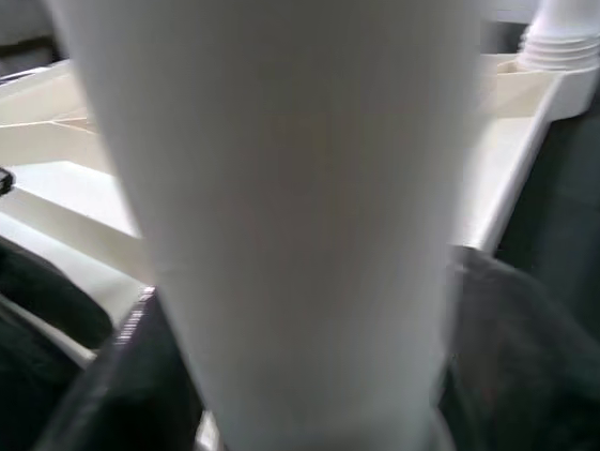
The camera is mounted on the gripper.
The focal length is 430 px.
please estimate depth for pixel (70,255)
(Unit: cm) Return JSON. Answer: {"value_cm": 22.9}
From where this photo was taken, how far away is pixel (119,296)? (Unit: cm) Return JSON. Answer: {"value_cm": 20.8}
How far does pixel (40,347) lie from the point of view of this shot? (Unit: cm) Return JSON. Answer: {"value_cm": 16.4}
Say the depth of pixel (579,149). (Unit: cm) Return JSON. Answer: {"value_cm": 26.5}
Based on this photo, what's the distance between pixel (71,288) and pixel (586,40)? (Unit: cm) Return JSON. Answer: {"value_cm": 28.9}
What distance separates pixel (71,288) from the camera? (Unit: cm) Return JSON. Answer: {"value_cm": 17.5}
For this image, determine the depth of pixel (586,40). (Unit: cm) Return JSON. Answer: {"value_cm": 24.2}
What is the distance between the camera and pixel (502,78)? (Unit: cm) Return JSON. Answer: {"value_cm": 27.2}
